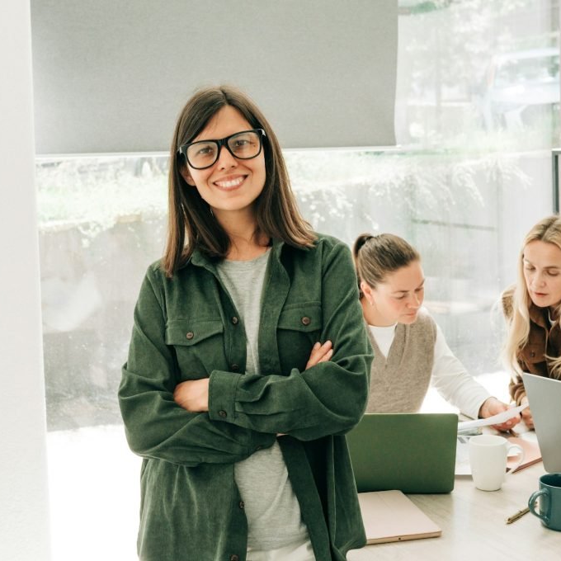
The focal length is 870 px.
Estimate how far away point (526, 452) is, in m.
2.08
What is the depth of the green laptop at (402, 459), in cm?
181.7
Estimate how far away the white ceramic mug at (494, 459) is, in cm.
185.9
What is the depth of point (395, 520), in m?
1.70
